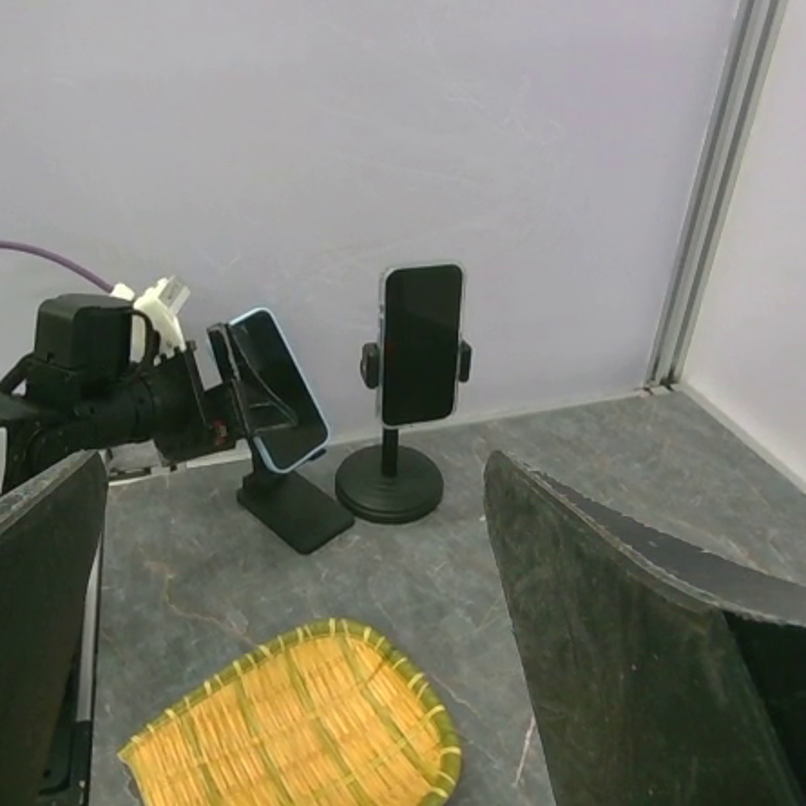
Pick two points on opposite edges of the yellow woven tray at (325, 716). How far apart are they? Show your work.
Actual span ≈ 20.0 cm
Edge pixels: (165, 712), (446, 712)
Span in the image = 446 - 165 = 281 px
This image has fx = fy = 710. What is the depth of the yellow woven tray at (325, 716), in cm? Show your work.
Depth = focal length * actual span / span in the image = 710 * 20.0 / 281 = 50.5 cm
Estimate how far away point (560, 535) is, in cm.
10.7
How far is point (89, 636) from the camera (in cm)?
60.2
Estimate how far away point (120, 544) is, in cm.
69.7
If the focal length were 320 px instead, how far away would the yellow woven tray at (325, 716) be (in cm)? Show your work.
Depth = focal length * actual span / span in the image = 320 * 20.0 / 281 = 22.8 cm
